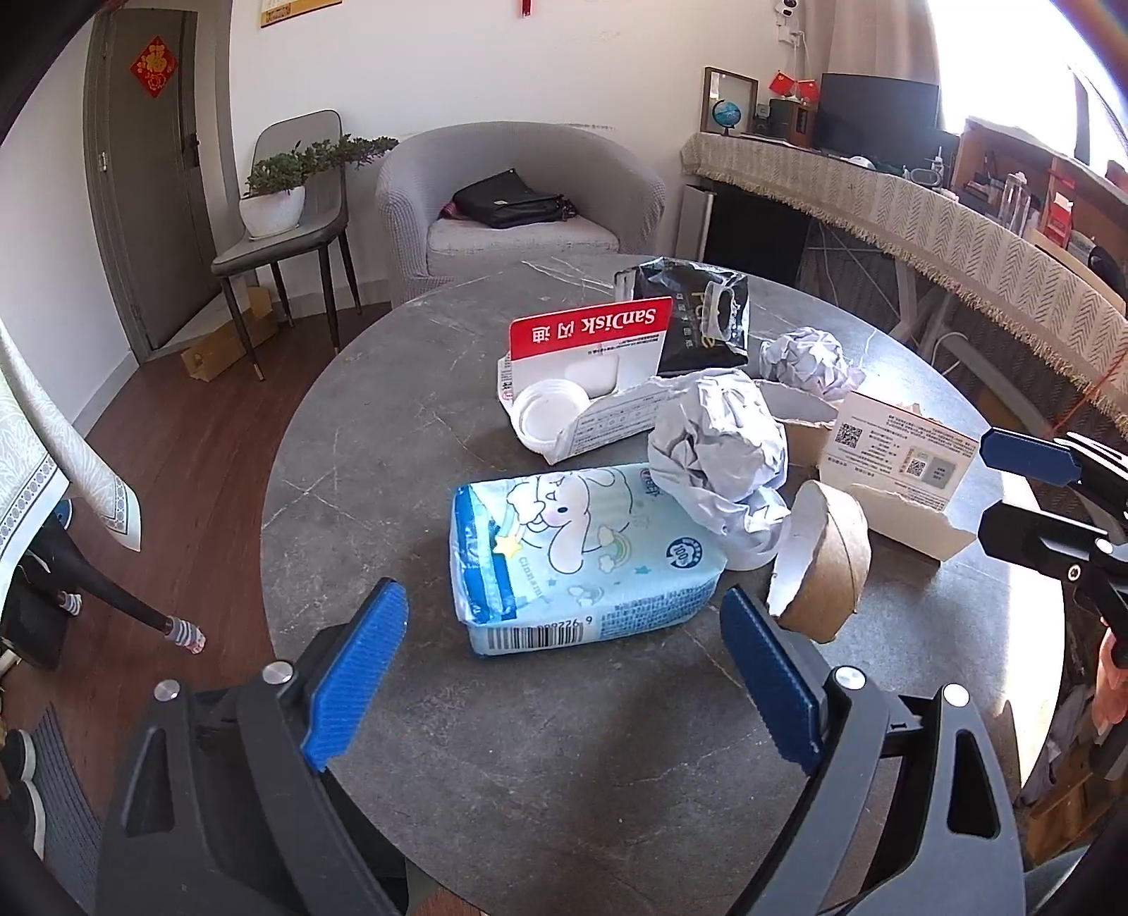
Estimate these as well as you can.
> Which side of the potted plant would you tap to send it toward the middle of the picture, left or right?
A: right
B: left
B: left
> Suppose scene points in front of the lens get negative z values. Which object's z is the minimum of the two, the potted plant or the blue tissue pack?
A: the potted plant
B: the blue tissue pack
A: the potted plant
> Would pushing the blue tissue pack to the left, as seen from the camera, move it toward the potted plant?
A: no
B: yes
B: yes
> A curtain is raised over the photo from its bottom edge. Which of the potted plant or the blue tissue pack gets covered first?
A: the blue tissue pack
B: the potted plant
A: the blue tissue pack
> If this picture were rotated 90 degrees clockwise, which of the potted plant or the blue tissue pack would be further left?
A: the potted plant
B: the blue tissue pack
B: the blue tissue pack
